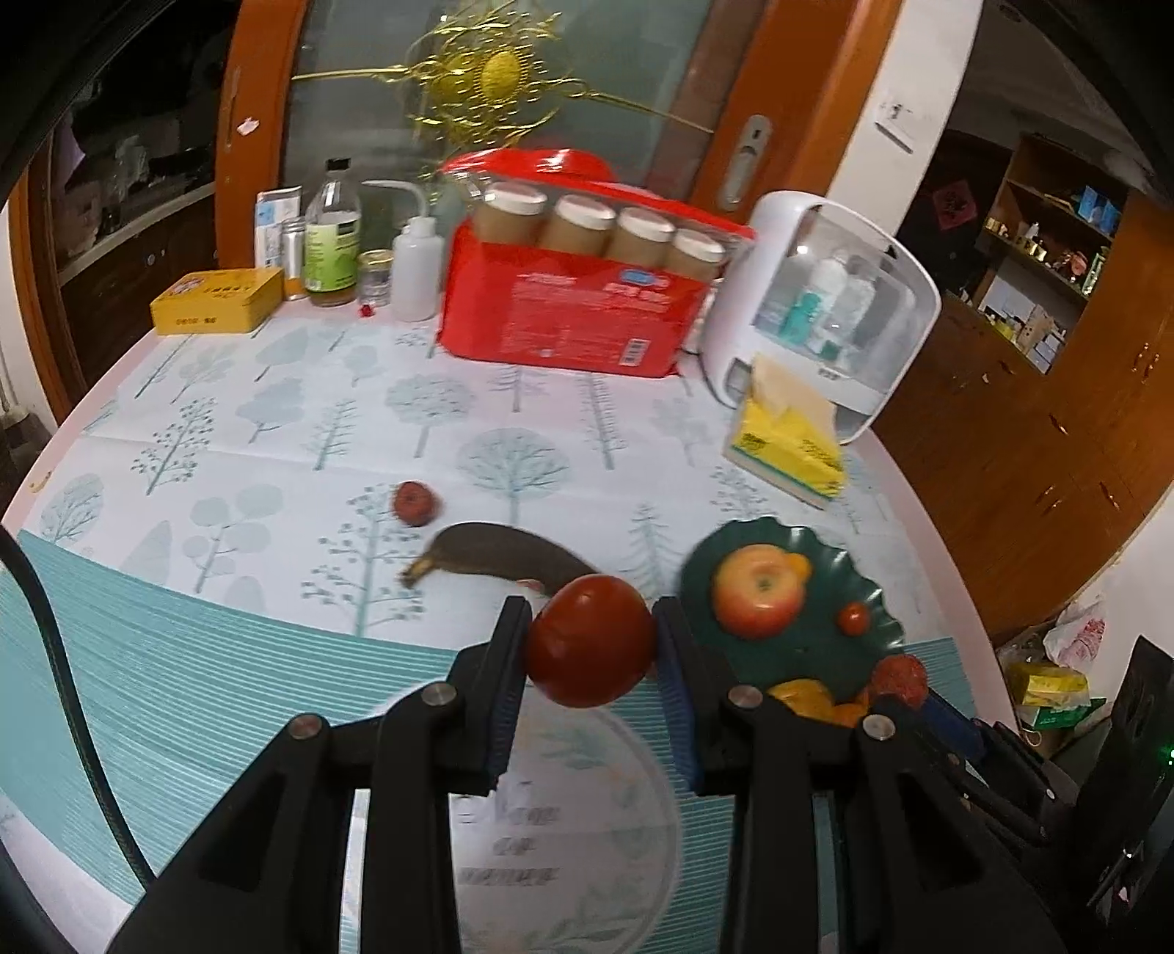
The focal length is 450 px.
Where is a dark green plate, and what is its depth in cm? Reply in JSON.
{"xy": [813, 647], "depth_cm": 31.7}
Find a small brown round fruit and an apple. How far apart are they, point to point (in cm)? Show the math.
Small brown round fruit: at (413, 501), depth ≈ 29.2 cm
Apple: at (756, 591), depth ≈ 28.4 cm
Gap across the image ≈ 23.9 cm
Depth gap = 29.2 - 28.4 = 0.8 cm
Distance = √(gap across the image² + depth gap²) = √(23.9² + 0.8²) = 23.9 cm
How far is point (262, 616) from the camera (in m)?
0.226
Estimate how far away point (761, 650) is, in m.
0.305
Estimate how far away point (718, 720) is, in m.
0.074
